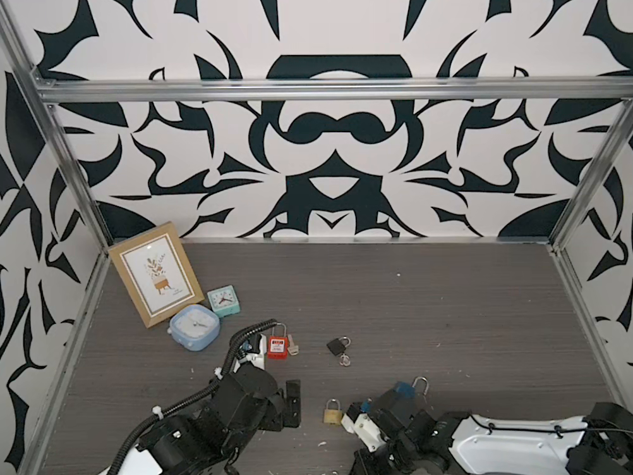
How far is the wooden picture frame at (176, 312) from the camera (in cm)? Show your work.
Edge pixels: (147, 327), (204, 298)
Real size ≈ 13.8 cm
Apparent size = √((204 - 147)² + (327 - 298)²) = 64 px
Focal length ≈ 480 px
Distance from the camera = focal length × real size / apparent size = 480 × 13.8 / 64 = 103.5 cm
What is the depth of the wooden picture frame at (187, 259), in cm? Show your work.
Edge pixels: (170, 220), (204, 298)
Real size ≈ 19.0 cm
Apparent size = √((204 - 170)² + (298 - 220)²) = 85 px
Distance from the camera = focal length × real size / apparent size = 480 × 19.0 / 85 = 107.3 cm
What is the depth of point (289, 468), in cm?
87.6
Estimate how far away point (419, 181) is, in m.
1.16
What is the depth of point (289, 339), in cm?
104.5
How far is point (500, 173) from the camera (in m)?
1.14
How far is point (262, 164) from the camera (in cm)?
111.6
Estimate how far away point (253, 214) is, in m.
1.23
